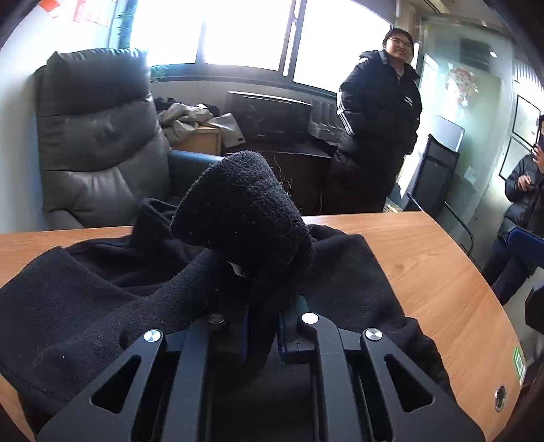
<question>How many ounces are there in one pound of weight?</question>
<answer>16 ounces</answer>
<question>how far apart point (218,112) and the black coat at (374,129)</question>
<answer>Roughly 882 mm in a straight line.</answer>
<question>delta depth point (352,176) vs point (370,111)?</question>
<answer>Looks like 242 mm.</answer>
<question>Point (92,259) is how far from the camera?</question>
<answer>Its depth is about 198 mm.</answer>
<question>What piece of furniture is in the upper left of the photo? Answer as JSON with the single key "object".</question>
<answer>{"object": "black leather office chair"}</answer>
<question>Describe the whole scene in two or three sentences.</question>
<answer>A dark, bunched-up garment lies across a wooden desk in an office, with dark gripper parts in front of it. Behind the desk are a padded leather chair, a dark cabinet with items piled on it, and large bright windows. Someone wearing glasses and a black puffer coat stands in the background, and another person is partly visible at the right edge.</answer>
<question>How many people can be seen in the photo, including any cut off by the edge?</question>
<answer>Two people</answer>
